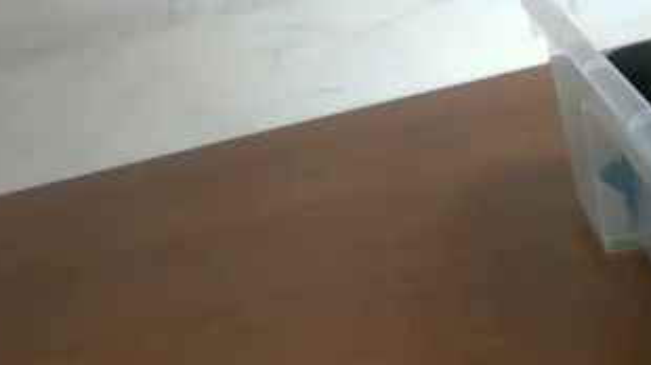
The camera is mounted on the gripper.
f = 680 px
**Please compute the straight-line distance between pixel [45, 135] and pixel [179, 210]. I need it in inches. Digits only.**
7.6

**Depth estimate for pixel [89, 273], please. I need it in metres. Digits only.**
0.512

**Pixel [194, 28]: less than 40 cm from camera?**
No.

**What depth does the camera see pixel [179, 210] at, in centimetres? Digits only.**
55.9

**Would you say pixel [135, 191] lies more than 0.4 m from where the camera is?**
Yes.

